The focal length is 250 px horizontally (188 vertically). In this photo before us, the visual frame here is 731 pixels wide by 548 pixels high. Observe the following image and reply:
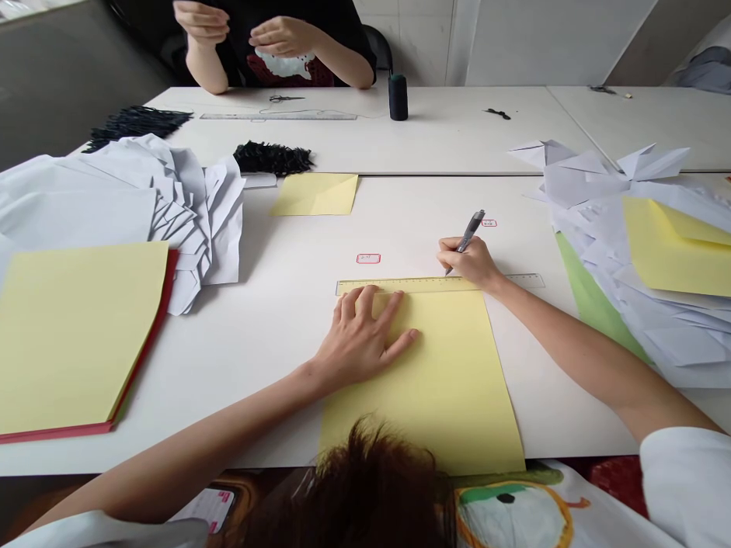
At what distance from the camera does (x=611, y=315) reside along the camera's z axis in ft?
0.902

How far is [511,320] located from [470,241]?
15.4 cm

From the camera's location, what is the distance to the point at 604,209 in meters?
0.370

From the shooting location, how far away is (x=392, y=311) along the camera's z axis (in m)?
0.324

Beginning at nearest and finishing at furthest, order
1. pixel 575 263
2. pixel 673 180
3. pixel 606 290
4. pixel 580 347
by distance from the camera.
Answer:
1. pixel 580 347
2. pixel 606 290
3. pixel 575 263
4. pixel 673 180

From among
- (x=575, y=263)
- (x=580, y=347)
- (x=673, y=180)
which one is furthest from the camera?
(x=673, y=180)

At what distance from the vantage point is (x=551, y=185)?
430 millimetres

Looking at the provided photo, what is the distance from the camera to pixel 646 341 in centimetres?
24.3

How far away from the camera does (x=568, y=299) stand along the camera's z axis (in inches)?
12.02

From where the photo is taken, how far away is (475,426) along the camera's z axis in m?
0.247

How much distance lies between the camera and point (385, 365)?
0.285m

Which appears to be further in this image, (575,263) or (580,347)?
(575,263)

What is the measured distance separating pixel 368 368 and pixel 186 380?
0.770ft

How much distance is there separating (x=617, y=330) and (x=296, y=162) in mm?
687

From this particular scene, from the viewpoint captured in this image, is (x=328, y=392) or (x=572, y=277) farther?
(x=572, y=277)

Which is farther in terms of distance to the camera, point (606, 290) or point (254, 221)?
point (254, 221)

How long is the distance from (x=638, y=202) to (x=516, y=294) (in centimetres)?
39.7

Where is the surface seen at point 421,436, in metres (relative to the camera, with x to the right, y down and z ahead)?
(0.061, 0.230, 0.251)

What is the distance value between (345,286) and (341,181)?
0.315 meters

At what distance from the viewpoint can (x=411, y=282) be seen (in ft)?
1.194

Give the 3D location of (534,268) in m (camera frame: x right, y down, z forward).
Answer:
(0.265, -0.012, 0.338)

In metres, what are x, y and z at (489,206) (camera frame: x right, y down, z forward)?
(0.238, -0.172, 0.433)

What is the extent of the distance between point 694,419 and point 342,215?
55.6cm
